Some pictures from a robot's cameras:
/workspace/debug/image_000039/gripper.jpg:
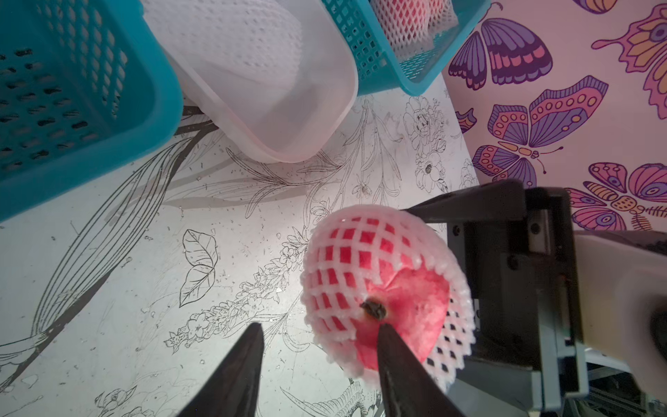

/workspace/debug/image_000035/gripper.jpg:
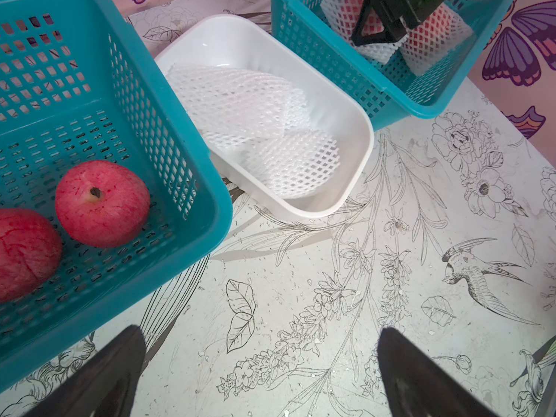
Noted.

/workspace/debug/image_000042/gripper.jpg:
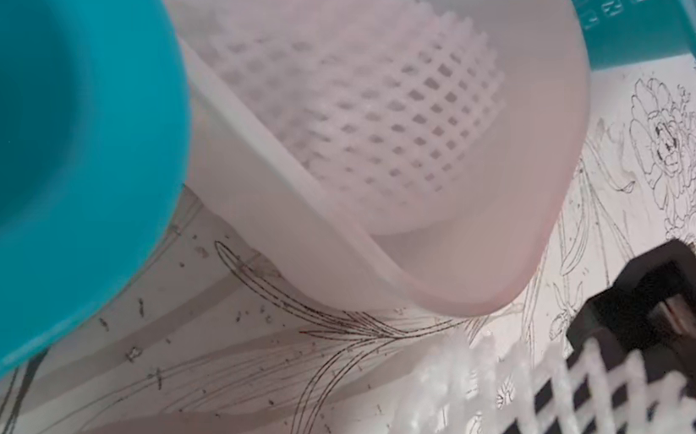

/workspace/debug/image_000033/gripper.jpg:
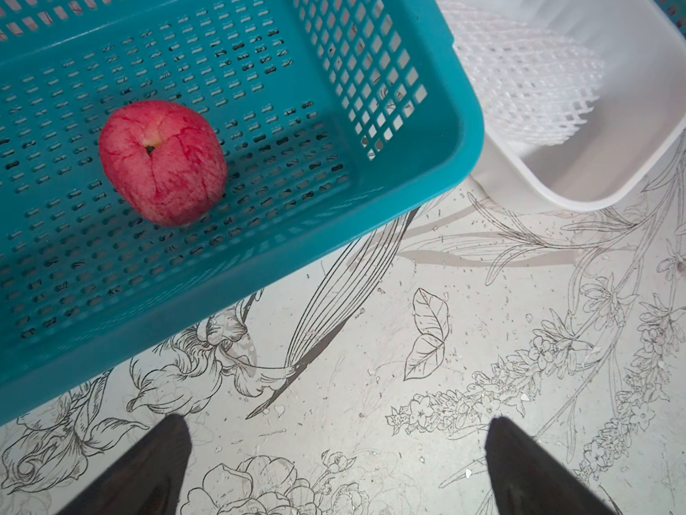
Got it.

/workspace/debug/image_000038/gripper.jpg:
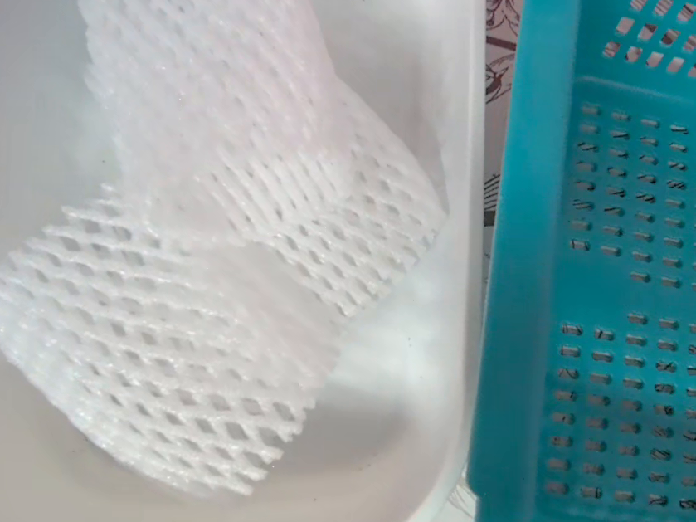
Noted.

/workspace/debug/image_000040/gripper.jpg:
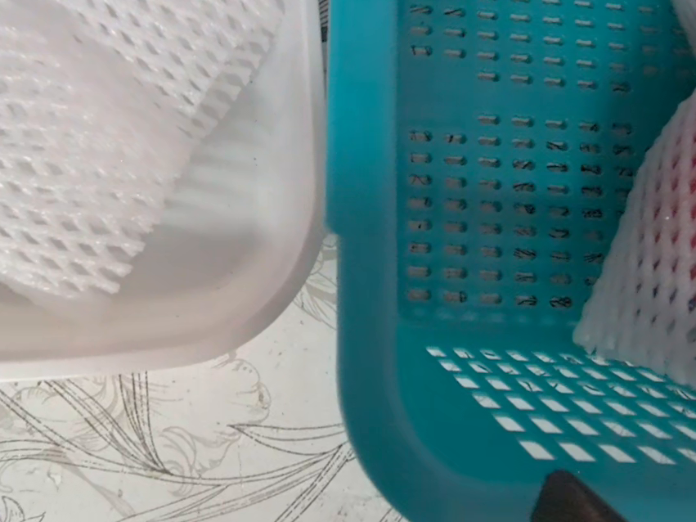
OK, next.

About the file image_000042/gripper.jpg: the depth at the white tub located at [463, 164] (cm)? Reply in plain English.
Estimated at 20.2 cm.
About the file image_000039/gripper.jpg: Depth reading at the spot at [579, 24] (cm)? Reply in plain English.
Around 38.0 cm.
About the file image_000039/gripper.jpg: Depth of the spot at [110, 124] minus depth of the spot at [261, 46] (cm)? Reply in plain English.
Roughly -8.5 cm.
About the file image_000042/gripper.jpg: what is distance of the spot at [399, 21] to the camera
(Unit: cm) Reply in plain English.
About 18.8 cm from the camera.
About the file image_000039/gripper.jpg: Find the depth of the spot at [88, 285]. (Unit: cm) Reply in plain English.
Looks like 18.1 cm.
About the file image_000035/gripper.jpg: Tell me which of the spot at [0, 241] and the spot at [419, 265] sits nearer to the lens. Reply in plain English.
The spot at [0, 241] is nearer the lens.
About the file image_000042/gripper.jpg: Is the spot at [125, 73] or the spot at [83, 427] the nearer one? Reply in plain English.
The spot at [125, 73], by the look of it.
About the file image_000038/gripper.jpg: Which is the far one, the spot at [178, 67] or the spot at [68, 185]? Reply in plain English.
Probably the spot at [68, 185].
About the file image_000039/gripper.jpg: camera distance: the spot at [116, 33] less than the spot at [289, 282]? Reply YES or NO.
YES.
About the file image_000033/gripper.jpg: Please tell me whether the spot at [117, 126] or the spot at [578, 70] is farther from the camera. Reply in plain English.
The spot at [578, 70] is more distant.
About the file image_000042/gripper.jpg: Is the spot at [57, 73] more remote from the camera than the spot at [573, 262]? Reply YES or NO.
NO.
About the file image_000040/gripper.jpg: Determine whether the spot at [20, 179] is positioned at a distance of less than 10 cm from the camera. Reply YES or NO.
NO.
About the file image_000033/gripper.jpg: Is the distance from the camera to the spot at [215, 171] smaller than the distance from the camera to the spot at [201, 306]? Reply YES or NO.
NO.
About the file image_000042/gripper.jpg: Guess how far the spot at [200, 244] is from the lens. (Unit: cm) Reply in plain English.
Its depth is about 19.4 cm.
